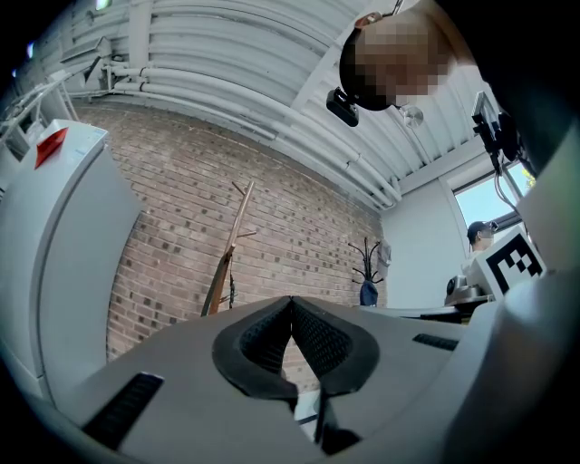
(1) Check if the point at x=227, y=288 is closer to camera than the point at x=306, y=243. Reply YES or NO.
Solution: YES
(2) How far from the camera would you say the point at x=392, y=260 is?
Solution: 171.4 centimeters
(3) In this picture, how far from the camera is the point at x=351, y=170?
Solution: 141.4 centimeters
